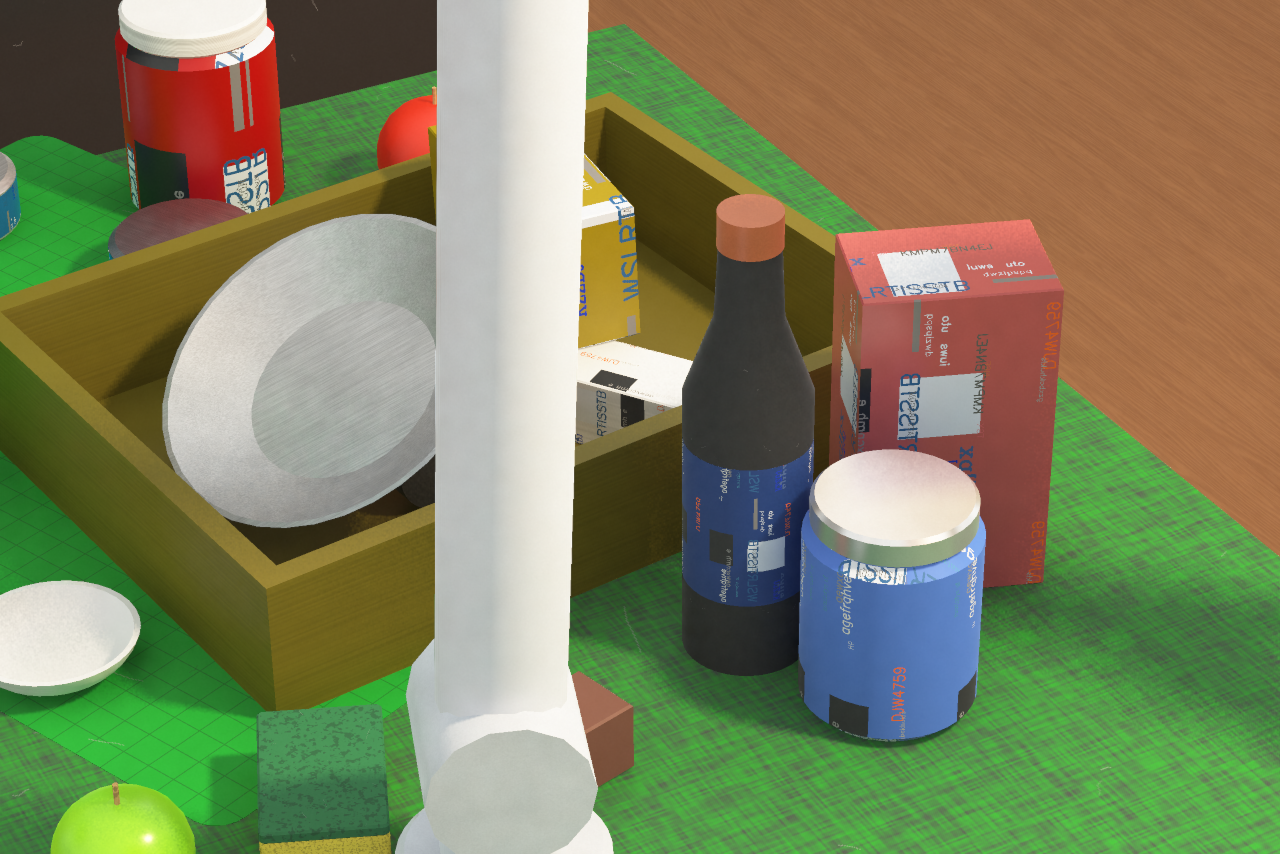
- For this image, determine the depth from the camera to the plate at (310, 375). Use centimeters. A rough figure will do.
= 169
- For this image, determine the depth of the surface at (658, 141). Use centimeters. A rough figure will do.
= 184
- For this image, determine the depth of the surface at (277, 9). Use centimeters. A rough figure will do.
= 219
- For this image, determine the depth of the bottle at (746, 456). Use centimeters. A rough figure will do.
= 150
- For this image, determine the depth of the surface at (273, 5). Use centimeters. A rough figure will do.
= 219
